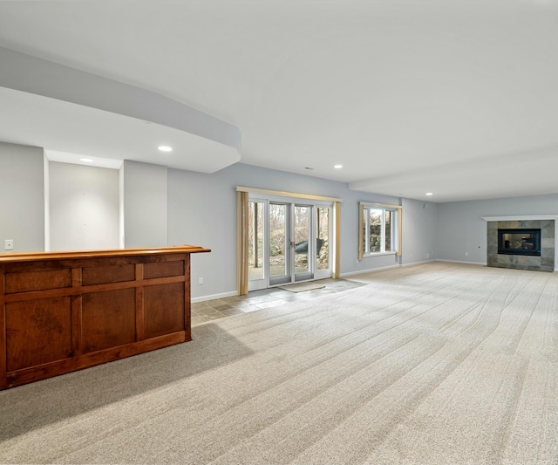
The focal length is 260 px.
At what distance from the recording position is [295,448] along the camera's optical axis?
150 centimetres

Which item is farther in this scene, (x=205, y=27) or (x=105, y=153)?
(x=105, y=153)

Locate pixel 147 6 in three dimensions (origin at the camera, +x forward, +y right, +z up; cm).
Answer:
(158, -78, 135)

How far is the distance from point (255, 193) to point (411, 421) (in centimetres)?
436

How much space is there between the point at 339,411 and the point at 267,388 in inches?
22.6

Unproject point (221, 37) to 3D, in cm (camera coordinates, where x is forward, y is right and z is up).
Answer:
(183, -40, 135)

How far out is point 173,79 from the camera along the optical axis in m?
2.33

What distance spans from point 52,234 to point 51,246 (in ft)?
0.58

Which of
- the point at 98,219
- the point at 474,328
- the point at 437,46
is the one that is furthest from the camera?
the point at 98,219

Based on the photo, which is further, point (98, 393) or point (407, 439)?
point (98, 393)

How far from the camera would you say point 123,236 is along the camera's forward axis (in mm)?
3930

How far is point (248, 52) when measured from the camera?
1.98 meters

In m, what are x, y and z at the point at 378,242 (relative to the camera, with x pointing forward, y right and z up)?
(8.46, 3.19, -0.31)

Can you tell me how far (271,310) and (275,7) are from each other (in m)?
3.62

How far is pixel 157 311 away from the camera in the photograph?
2805mm

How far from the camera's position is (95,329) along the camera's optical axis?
8.04 ft

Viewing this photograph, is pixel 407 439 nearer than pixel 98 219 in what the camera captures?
Yes

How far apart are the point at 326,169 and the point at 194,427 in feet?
16.6

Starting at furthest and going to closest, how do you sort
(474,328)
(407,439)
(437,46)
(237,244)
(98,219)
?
1. (237,244)
2. (98,219)
3. (474,328)
4. (437,46)
5. (407,439)

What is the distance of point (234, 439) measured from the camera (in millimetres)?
1572

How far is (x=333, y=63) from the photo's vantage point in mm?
2102

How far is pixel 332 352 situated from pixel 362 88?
2584 mm

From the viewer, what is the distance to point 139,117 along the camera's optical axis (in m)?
2.46
